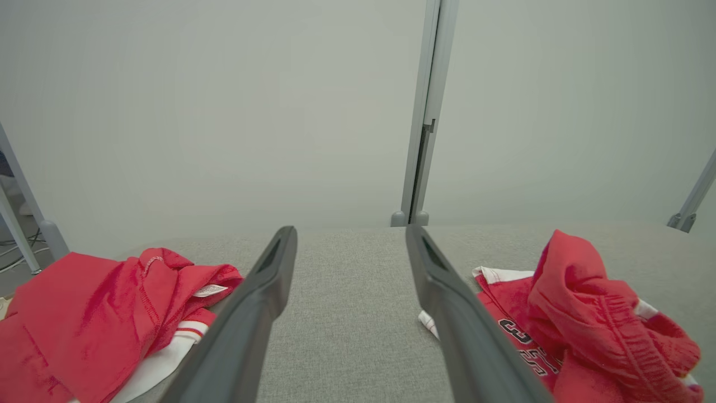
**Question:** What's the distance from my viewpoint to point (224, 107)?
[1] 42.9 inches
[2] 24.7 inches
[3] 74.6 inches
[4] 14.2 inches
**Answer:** 2

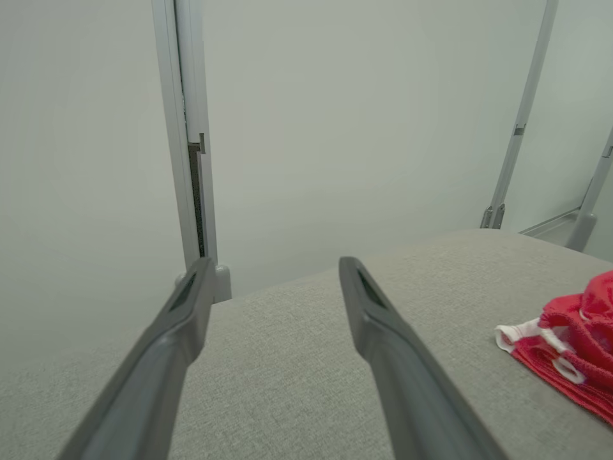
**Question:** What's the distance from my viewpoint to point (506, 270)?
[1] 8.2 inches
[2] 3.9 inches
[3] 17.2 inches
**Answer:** 3

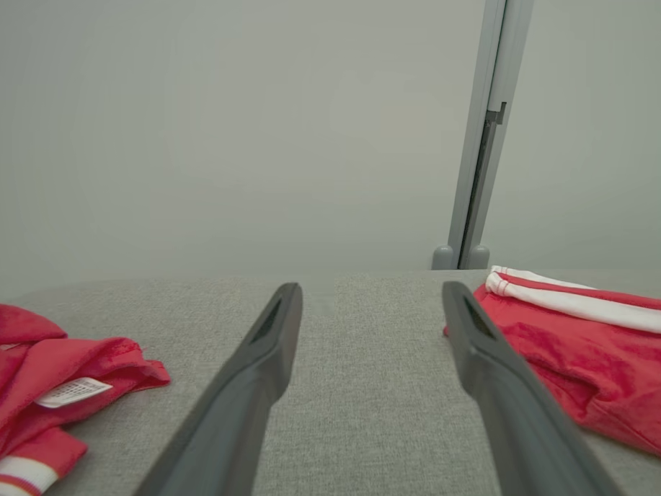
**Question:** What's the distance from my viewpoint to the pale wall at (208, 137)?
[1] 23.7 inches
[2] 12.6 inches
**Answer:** 1

